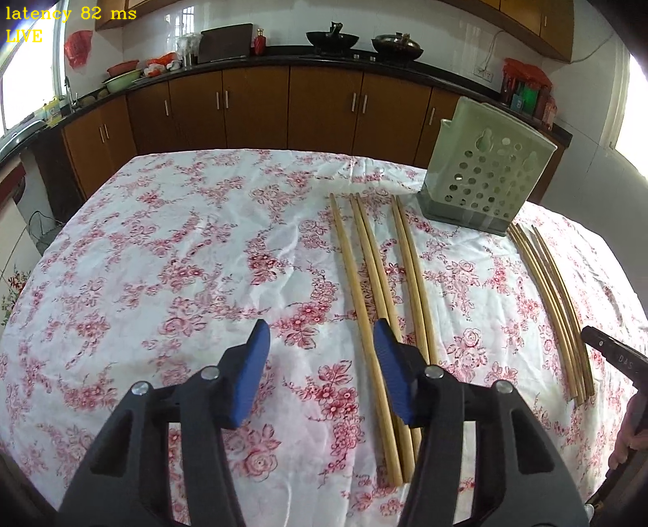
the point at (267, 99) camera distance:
111.8 centimetres
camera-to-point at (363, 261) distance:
21.1 centimetres
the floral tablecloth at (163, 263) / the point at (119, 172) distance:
29.3 centimetres
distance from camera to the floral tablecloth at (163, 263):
18.8 centimetres
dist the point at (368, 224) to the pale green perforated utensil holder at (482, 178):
13.8 centimetres
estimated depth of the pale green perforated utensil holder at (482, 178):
21.5 centimetres
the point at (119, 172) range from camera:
30.5 centimetres
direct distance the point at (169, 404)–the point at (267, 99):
143.8 centimetres
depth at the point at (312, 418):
12.4 centimetres
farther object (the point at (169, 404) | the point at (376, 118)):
The point at (376, 118)
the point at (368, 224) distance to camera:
23.8 centimetres
